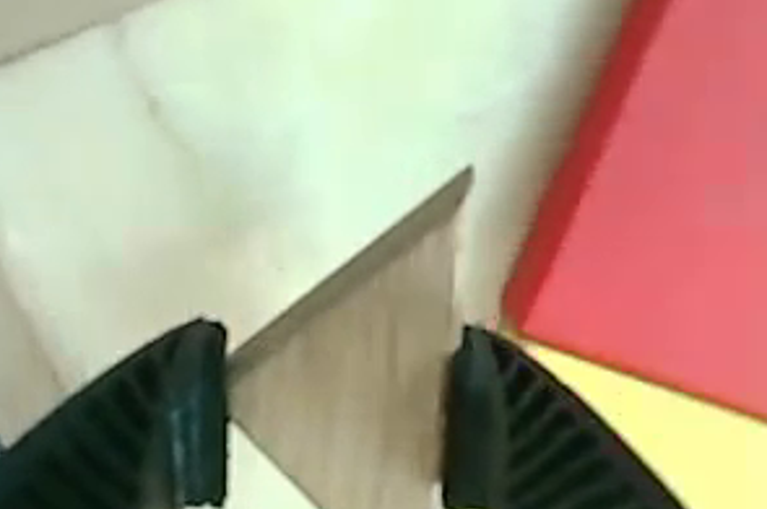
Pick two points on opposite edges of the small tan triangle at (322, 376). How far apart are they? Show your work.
Real size ≈ 2.0 cm
Opposite edges: (232, 367), (441, 388)
Apparent size = √((441 − 232)² + (388 − 367)²) = 210 px
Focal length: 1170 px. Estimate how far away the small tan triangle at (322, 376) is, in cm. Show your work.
Depth = focal length × real size ÷ apparent size = 1170 × 2.0 ÷ 210 = 11.1 cm
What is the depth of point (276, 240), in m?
0.135
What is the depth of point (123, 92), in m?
0.130
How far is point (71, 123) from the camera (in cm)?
13.0
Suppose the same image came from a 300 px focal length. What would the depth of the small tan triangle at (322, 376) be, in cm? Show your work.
Depth = focal length × real size ÷ apparent size = 300 × 2.0 ÷ 210 = 2.9 cm
